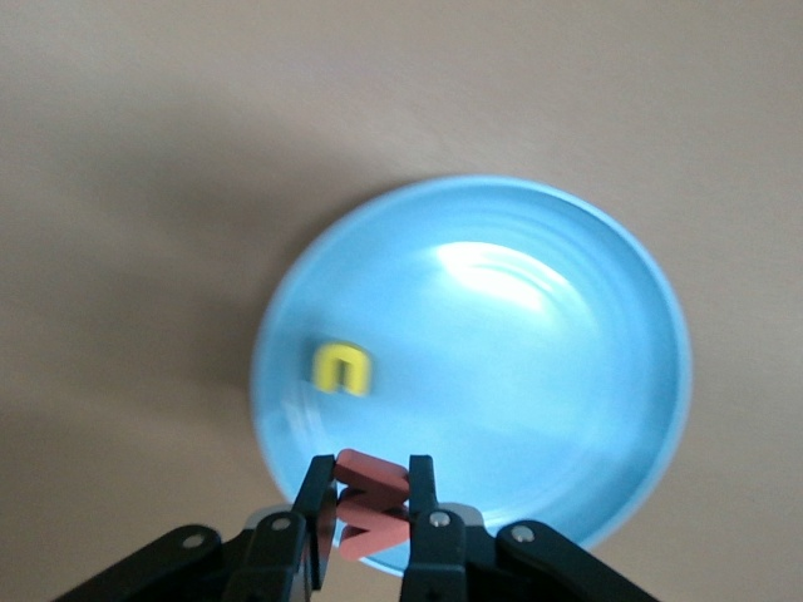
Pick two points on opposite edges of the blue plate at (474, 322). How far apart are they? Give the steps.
Actual size ≈ 19.2 cm
Edges: (265, 316), (689, 385)
Size in the image = √((689 - 265)² + (385 - 316)²) = 430 px
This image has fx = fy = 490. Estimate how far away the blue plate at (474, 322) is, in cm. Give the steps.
Distance = focal length · actual size / size in the image = 490 · 19.2 / 430 = 21.9 cm
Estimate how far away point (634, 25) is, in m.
0.21
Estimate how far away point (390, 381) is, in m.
0.23
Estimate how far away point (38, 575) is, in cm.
25.2
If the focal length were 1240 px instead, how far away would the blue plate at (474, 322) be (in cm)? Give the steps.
Distance = focal length · actual size / size in the image = 1240 · 19.2 / 430 = 55.4 cm
